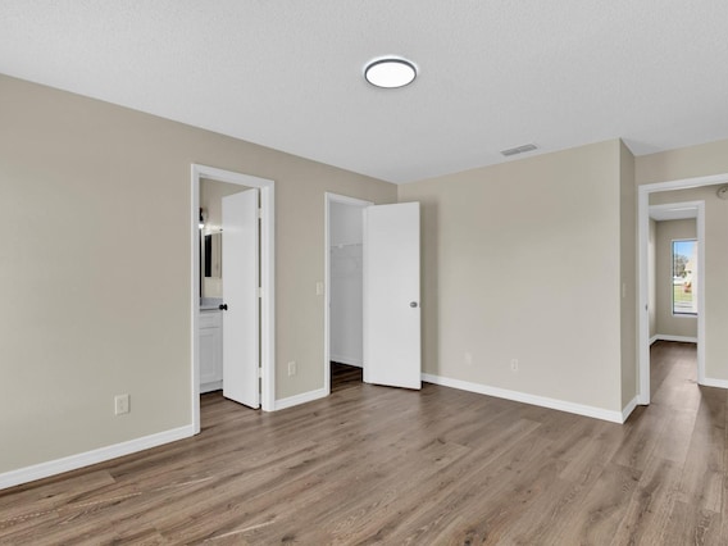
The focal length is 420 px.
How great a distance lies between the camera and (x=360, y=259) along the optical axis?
225 inches

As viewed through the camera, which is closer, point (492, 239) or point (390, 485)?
point (390, 485)

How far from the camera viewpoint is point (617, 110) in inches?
114

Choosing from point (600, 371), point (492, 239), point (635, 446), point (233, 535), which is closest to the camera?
point (233, 535)

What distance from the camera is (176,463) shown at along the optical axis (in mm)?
2820

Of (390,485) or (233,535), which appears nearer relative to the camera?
(233,535)

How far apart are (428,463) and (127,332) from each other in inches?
89.1

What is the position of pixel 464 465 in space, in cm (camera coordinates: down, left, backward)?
(127, -67, -273)

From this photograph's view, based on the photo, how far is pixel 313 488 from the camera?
247 cm

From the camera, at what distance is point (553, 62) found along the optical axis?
2.27 metres

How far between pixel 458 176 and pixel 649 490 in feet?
10.9

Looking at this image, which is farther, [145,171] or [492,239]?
[492,239]

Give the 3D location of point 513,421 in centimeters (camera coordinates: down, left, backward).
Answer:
(127, -129, -355)

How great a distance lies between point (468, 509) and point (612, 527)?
0.70 meters

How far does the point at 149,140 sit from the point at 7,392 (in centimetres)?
184

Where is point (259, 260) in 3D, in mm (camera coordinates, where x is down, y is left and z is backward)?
(-113, 975, -3937)

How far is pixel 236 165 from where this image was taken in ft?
11.8

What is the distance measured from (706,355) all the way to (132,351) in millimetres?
5802

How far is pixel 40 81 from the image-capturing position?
260cm

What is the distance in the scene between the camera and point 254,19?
76.8 inches

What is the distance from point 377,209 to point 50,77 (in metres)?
3.08

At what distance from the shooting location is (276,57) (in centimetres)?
226

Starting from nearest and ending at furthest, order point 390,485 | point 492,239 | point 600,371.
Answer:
point 390,485
point 600,371
point 492,239
